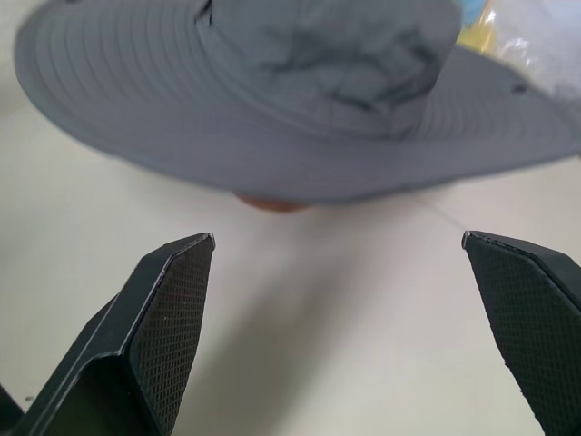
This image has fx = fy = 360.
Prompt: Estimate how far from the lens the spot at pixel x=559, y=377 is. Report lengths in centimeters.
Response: 6.7 cm

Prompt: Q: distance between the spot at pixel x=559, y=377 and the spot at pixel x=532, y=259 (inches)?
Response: 0.9 in

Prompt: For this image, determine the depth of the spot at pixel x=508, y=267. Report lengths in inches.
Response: 3.2 in

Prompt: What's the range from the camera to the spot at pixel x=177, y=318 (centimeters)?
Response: 7.4 cm

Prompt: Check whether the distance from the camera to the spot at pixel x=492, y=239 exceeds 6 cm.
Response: yes

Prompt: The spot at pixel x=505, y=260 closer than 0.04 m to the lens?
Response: no

